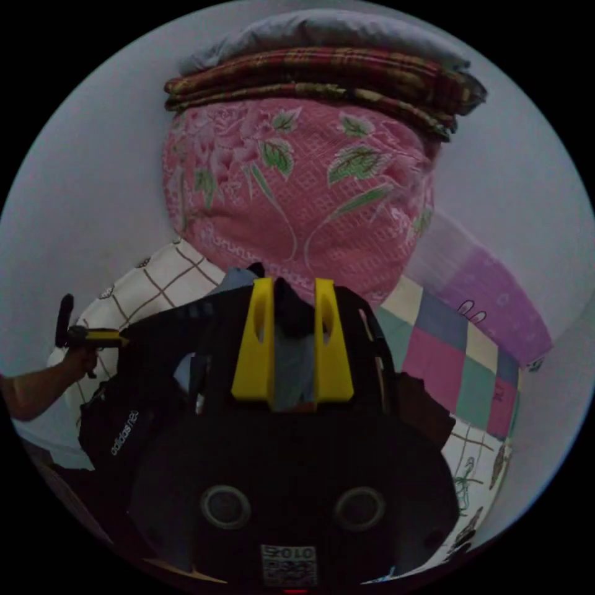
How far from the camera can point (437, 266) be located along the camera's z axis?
801mm

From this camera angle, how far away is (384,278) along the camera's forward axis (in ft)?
1.328

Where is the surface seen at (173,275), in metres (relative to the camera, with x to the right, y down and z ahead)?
(-0.628, -0.141, 0.764)

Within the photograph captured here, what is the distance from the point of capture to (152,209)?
606 millimetres

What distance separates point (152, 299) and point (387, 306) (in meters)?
1.162

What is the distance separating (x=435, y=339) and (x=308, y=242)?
37.60 inches

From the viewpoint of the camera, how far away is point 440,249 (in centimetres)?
73.8

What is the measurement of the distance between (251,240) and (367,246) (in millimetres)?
340

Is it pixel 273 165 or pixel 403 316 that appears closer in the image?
pixel 273 165

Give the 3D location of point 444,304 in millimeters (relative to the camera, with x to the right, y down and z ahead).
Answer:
(1025, 8, 928)

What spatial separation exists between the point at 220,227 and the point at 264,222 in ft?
0.751

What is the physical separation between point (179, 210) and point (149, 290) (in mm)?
414

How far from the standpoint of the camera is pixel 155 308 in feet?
2.134

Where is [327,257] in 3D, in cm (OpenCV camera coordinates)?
(8.0, -11.1, 41.4)

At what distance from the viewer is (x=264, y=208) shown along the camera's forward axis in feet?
1.265

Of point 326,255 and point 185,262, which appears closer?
point 326,255

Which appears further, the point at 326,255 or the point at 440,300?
the point at 440,300

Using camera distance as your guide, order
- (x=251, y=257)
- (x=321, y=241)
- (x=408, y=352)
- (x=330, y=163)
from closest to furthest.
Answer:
1. (x=330, y=163)
2. (x=321, y=241)
3. (x=251, y=257)
4. (x=408, y=352)

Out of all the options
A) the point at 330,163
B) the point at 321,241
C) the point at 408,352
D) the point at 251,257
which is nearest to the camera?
the point at 330,163

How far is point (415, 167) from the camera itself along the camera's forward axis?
0.207 meters

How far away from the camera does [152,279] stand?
71.8 centimetres

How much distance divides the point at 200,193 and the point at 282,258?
37.7 cm

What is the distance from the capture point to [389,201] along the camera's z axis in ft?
0.880
